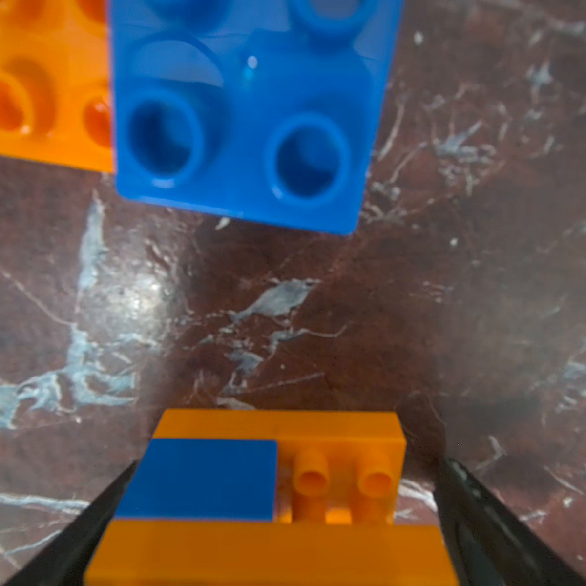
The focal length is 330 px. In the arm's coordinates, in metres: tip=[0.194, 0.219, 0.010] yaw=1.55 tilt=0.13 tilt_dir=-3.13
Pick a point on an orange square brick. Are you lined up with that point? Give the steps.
Orange square brick: at (45, 86)
Going straight down, the gripper lands at: (295, 475)
Offset right in the picture ≈ -0.043 m
Offset up in the picture ≈ 0.089 m
Picture right, in the arm's axes = (cos(yaw), sin(yaw)) = (cos(1.55), sin(1.55)) = (0.021, 1.000)
Picture up, in the arm's axes = (-sin(yaw), cos(yaw)) = (-1.000, 0.021)
Move = offset right × picture right + offset up × picture up = -0.043 × (0.021, 1.000) + 0.089 × (-1.000, 0.021) = (-0.090, -0.041) m
Target = tip + move = (0.194, 0.219) + (-0.090, -0.041) = (0.104, 0.178) m
Length of the move = √((-0.090)² + (-0.041)²) = 0.099 m
Lined up (within 0.02 m)? 0.099 ≥ 0.02, so no
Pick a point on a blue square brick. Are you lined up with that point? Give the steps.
Blue square brick: at (248, 115)
Going straight down, the gripper lands at: (295, 475)
Offset right in the picture ≈ -0.007 m
Offset up in the picture ≈ 0.084 m
Picture right, in the arm's axes = (cos(yaw), sin(yaw)) = (cos(1.55), sin(1.55)) = (0.021, 1.000)
Picture up, in the arm's axes = (-sin(yaw), cos(yaw)) = (-1.000, 0.021)
Move = offset right × picture right + offset up × picture up = -0.007 × (0.021, 1.000) + 0.084 × (-1.000, 0.021) = (-0.084, -0.005) m
Target = tip + move = (0.194, 0.219) + (-0.084, -0.005) = (0.110, 0.214) m
Length of the move = √((-0.084)² + (-0.005)²) = 0.084 m
Lined up (within 0.02 m)? 0.084 ≥ 0.02, so no
